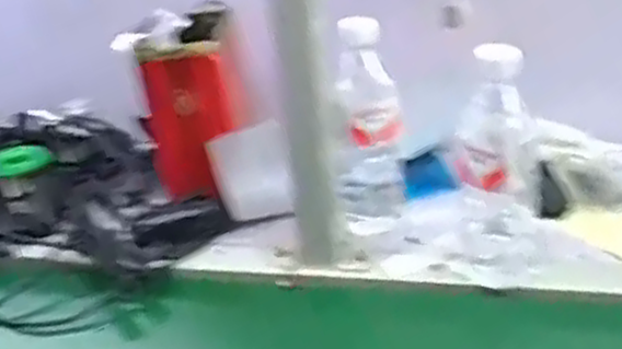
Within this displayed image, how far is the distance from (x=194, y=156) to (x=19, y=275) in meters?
0.217

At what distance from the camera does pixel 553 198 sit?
93.4cm

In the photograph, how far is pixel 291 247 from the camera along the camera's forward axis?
893 millimetres

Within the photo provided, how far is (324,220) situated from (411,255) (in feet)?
0.310

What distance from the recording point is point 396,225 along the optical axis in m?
0.943

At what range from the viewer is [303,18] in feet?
2.555

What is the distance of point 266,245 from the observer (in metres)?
0.908

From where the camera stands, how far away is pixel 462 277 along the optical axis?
32.75 inches

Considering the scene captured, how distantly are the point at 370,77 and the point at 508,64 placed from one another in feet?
0.531

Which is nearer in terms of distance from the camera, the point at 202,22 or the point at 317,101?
the point at 317,101

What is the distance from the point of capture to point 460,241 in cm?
83.9

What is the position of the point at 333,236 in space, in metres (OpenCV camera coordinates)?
(0.023, 0.063, 0.876)

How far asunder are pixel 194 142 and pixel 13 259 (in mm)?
225

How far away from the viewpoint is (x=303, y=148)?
0.839m

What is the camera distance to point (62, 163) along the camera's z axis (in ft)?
3.384

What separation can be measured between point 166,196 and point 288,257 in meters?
0.190

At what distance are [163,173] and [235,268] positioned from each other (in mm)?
152

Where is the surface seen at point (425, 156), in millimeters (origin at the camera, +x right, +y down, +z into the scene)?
(141, -21, 1080)

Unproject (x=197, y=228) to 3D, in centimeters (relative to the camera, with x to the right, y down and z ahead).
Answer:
(-12.2, 5.8, 95.0)
